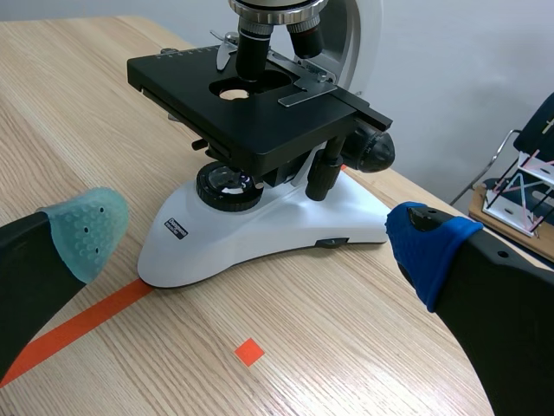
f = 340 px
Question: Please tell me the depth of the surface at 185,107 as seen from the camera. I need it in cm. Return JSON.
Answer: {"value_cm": 22.0}

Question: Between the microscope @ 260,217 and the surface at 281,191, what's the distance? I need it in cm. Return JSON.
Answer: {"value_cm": 4.2}

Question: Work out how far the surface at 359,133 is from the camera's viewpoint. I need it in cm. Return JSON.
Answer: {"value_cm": 32.8}

